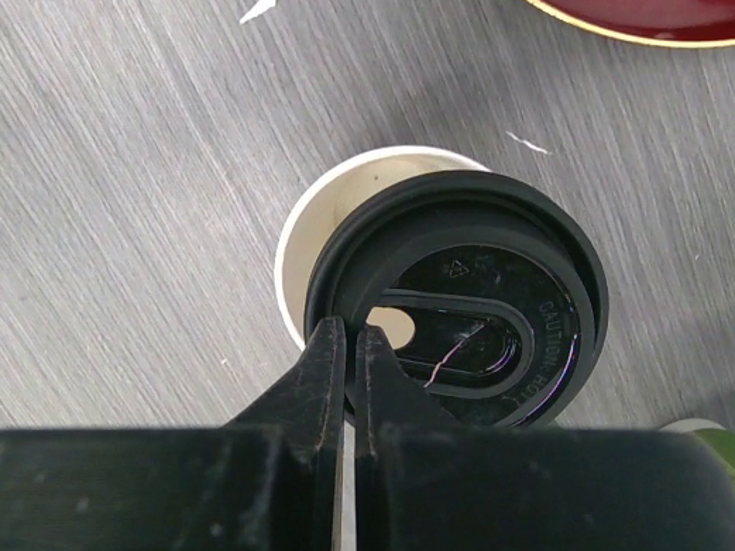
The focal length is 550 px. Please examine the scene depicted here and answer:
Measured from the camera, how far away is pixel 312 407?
0.085 m

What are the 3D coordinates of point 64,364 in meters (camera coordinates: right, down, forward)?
(-0.175, 0.051, 0.315)

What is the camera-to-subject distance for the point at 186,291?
0.990 ft

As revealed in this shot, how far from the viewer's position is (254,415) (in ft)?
0.271

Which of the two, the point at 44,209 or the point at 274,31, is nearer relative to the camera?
the point at 274,31

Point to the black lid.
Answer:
(473, 295)

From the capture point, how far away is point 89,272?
0.298m

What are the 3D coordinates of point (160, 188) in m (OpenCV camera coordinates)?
(-0.108, -0.045, 0.284)

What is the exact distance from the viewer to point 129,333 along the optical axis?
30.9cm

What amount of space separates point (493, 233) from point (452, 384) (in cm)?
4.3

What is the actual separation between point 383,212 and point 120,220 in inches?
7.79

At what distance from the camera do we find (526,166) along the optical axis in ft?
0.925

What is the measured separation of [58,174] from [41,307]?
7.8 cm

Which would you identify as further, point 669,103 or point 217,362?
point 217,362

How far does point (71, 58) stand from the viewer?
0.265 meters

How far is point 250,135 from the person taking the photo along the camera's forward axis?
0.277 metres

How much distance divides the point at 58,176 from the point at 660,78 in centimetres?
30.8
